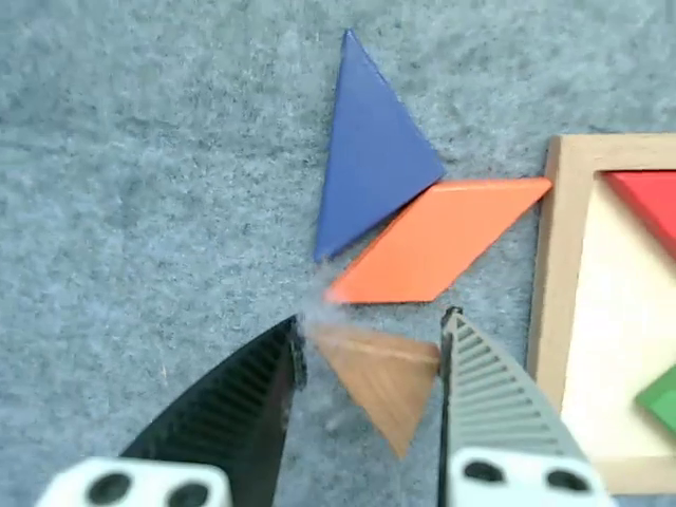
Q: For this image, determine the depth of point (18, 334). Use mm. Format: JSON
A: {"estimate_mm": 161}
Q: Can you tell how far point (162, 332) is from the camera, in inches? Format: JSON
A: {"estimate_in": 6.2}
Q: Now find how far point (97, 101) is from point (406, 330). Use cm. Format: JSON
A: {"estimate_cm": 11.5}
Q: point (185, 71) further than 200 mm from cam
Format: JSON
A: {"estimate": false}
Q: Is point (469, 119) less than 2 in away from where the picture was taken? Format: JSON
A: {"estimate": false}
